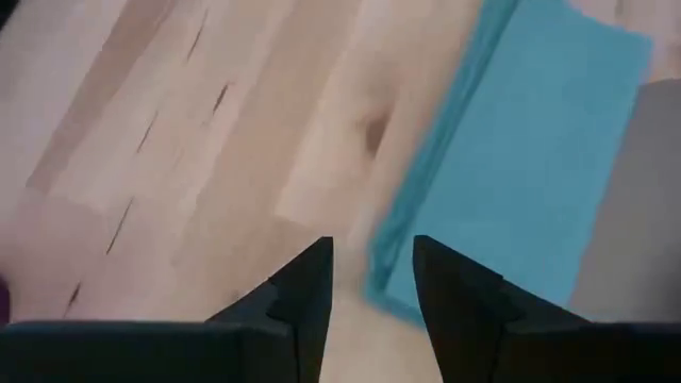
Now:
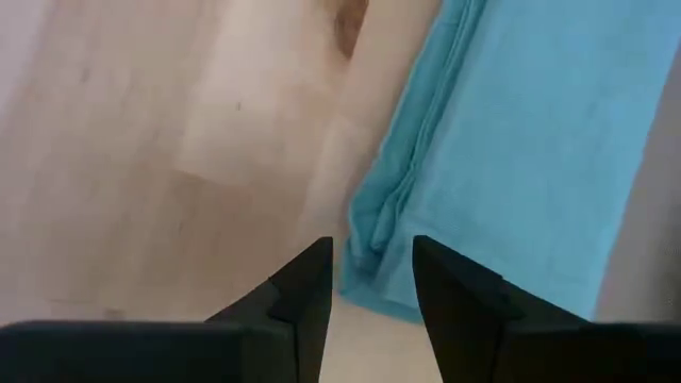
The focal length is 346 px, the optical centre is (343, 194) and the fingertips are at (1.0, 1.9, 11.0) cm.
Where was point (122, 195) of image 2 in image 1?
[246, 229]
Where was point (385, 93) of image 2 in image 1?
[397, 174]
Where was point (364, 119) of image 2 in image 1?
[383, 191]
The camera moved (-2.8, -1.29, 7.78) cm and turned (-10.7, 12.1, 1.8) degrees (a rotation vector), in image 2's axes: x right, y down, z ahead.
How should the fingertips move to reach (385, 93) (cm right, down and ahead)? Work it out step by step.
In image 1: (397, 174)
Lens distortion: small
Corrected for the turn = (397, 174) rotated by (10.7, -12.1, -1.8) degrees = (322, 107)
Disparity in x = 322 − 385 = -63 px
Pixels from centre = 322 − 343 = -21 px
Depth = (focal length × move right − pixels from centre × move ahead) / disparity = (346 × (-2.8) − (-21) × 7.78) / (-63) = (-968.8 − (-163.38)) / (-63) = -805.42 / (-63) = 12.8 cm
Right of the camera = (x − centre x) × depth / focal length = (385 − 343) × 12.8 / 346 = 1.6 cm
Down from the camera = (y − centre y) × depth / focal length = (93 − 194) × 12.8 / 346 = -3.7 cm
From the fingertips = (right, down, depth) − fingertips = (1.6, -3.7, 12.8) − (1.0, 1.9, 11.0) = (0.6, -5.6, 1.8) cm
Would the fingertips close on that exact spot? no
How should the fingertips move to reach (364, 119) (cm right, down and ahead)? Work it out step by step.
In image 1: (383, 191)
Lens distortion: small
Corrected for the turn = (383, 191) rotated by (10.7, -12.1, -1.8) degrees = (308, 125)
Disparity in x = 308 − 364 = -56 px
Pixels from centre = 308 − 343 = -35 px
Depth = (focal length × move right − pixels from centre × move ahead) / disparity = (346 × (-2.8) − (-35) × 7.78) / (-56) = (-968.8 − (-272.3)) / (-56) = -696.5 / (-56) = 12.4 cm
Right of the camera = (x − centre x) × depth / focal length = (364 − 343) × 12.4 / 346 = 0.8 cm
Down from the camera = (y − centre y) × depth / focal length = (119 − 194) × 12.4 / 346 = -2.7 cm
From the fingertips = (right, down, depth) − fingertips = (0.8, -2.7, 12.4) − (1.0, 1.9, 11.0) = (-0.2, -4.6, 1.4) cm
Would the fingertips close on that exact spot? no
